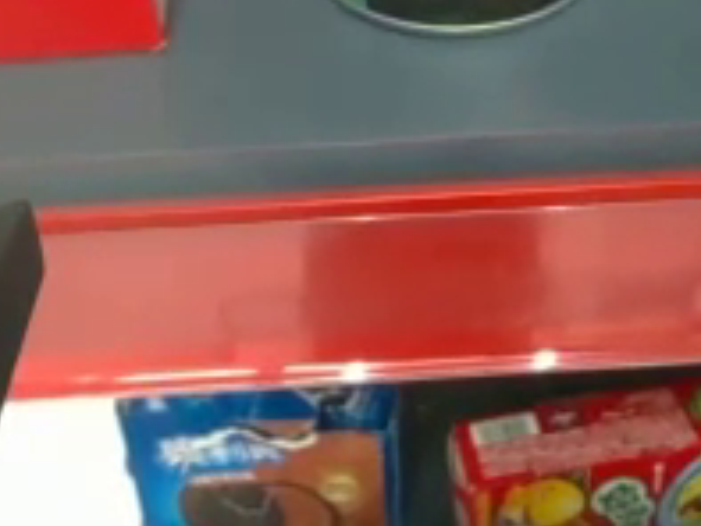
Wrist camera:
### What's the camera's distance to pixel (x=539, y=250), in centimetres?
~22.7 cm

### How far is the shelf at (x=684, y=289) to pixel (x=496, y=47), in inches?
~2.5 in

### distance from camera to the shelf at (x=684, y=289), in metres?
~0.230 m

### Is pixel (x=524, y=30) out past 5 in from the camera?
yes

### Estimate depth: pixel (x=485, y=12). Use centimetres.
~24.6 cm

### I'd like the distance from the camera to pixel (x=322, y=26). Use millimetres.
~255 mm

